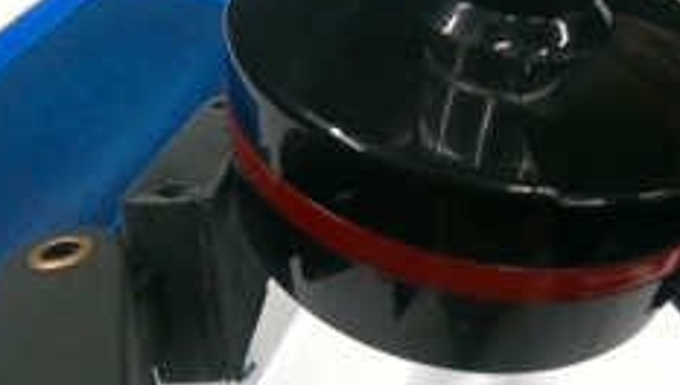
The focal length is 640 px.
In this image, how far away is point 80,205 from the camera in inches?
6.26

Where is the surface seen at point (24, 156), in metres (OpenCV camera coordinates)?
(-0.079, -0.009, 0.171)

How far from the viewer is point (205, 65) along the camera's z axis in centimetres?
18.6

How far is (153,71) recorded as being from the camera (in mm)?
187

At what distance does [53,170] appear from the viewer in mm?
167

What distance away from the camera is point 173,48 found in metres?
0.192

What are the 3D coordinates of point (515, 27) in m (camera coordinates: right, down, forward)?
(0.016, -0.015, 0.056)

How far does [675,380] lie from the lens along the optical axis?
0.426ft

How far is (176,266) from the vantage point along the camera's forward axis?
0.064 m

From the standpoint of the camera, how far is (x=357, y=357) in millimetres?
143

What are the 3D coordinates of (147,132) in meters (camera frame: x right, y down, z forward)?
(-0.049, -0.016, 0.172)

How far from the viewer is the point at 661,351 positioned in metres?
0.134
